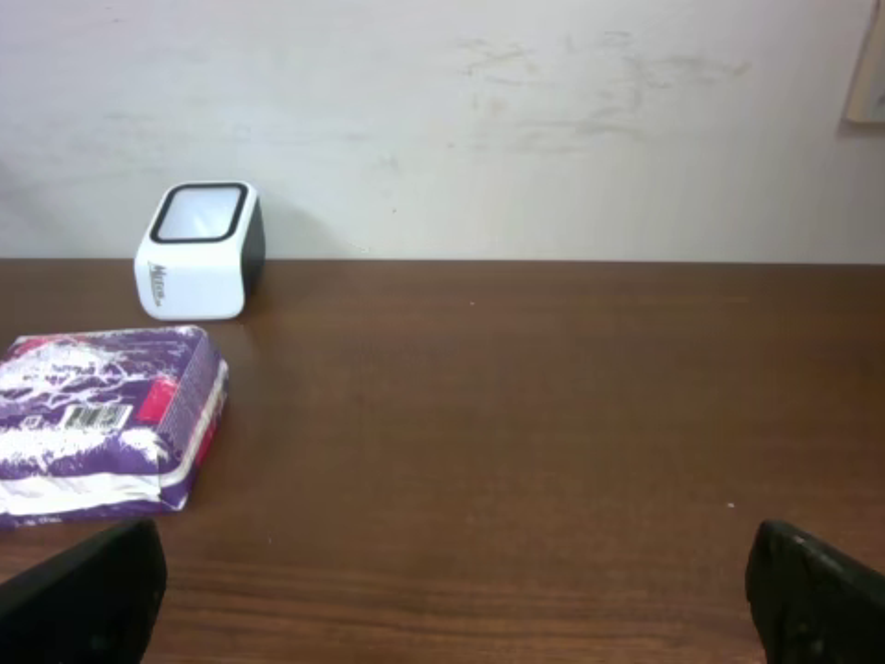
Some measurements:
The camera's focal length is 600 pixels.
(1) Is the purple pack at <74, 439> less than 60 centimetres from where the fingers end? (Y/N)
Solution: Y.
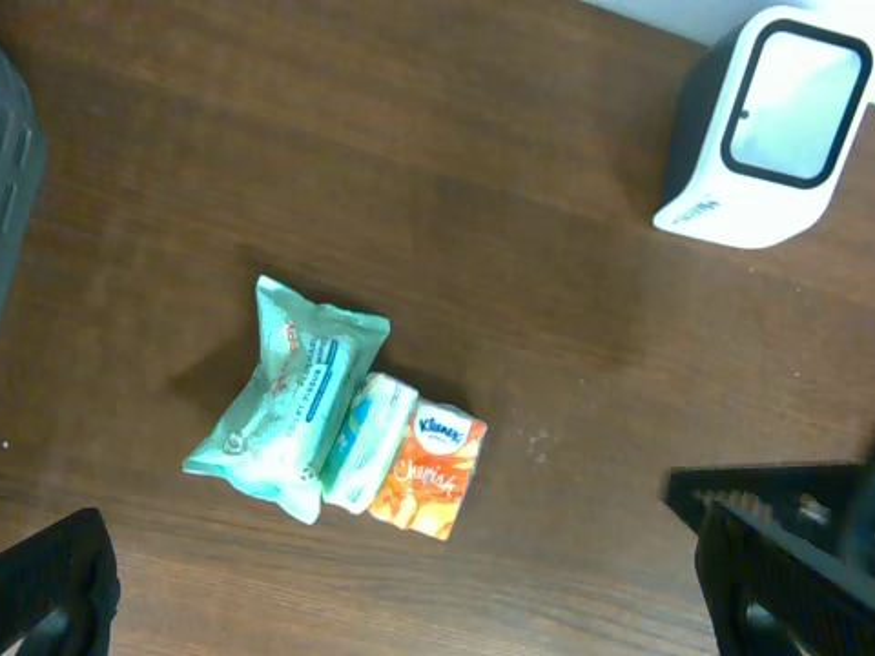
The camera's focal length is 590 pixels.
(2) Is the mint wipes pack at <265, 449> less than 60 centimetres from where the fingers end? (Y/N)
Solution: Y.
